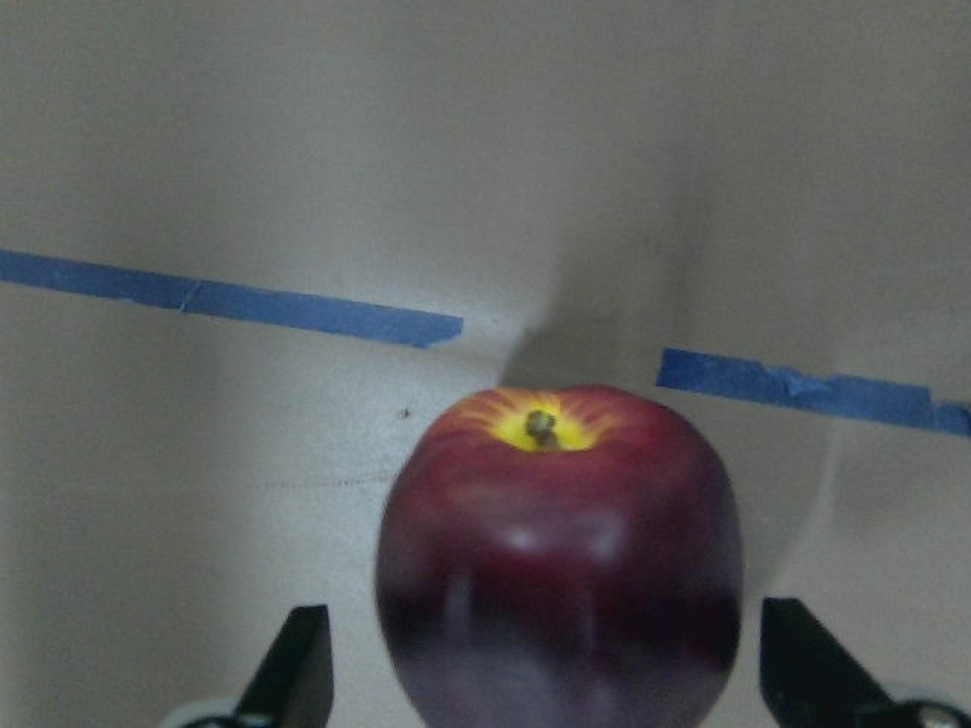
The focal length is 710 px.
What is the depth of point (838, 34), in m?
0.15
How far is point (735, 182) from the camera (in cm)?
15.8
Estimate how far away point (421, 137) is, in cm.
17.4
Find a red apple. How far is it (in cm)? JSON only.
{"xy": [562, 552], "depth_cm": 12.3}
